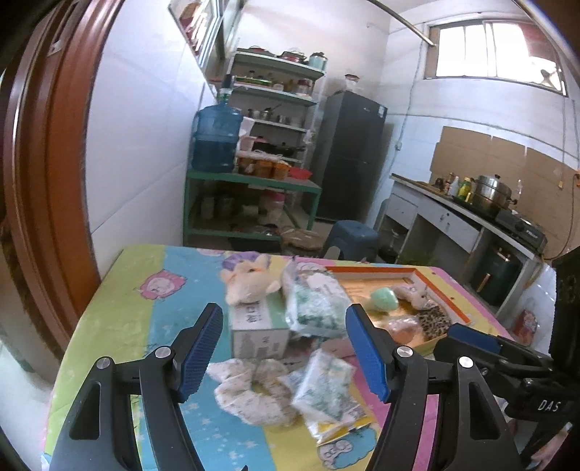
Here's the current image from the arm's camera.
does the spot at pixel (x=331, y=251) sit closer to the lens than the spot at pixel (x=373, y=90) does
=> Yes
What's the z-distance of the spot at pixel (x=418, y=209) from the camera (metres)? Use a full sentence.
=> The camera sees the spot at pixel (x=418, y=209) at a depth of 1.26 meters.
Depth comparison between the spot at pixel (x=283, y=142) and the spot at pixel (x=251, y=249): which is farther? Use a full sentence.
=> Of the spot at pixel (x=283, y=142) and the spot at pixel (x=251, y=249), the more distant from the viewpoint is the spot at pixel (x=283, y=142).
